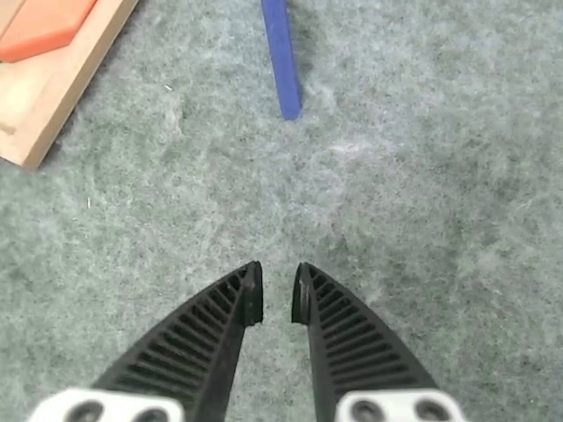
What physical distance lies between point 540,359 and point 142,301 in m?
0.162

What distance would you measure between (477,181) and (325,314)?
0.349 feet

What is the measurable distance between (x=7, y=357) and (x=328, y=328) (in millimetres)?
132

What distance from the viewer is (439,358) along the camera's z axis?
159 millimetres

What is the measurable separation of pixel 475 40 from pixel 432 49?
21 mm

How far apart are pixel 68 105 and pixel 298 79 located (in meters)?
0.097

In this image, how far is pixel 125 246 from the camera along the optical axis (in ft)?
0.530

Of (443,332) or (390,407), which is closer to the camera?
(390,407)

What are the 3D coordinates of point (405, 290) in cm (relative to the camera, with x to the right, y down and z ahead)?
(4.7, 3.2, 16.3)

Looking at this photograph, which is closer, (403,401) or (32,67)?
(403,401)

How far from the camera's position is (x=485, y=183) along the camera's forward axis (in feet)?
0.566

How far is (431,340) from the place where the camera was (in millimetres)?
160

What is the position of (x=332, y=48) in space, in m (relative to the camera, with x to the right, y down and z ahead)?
(0.019, -0.074, 0.180)

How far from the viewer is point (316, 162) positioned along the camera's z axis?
0.170 m

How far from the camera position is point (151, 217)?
0.538ft

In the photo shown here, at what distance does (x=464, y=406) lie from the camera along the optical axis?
0.513 ft

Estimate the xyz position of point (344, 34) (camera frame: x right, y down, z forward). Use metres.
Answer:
(0.025, -0.081, 0.182)

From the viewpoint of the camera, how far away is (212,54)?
0.177 meters

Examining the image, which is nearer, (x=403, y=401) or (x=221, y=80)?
(x=403, y=401)

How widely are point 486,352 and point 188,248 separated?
128 millimetres

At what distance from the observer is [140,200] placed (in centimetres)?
16.5
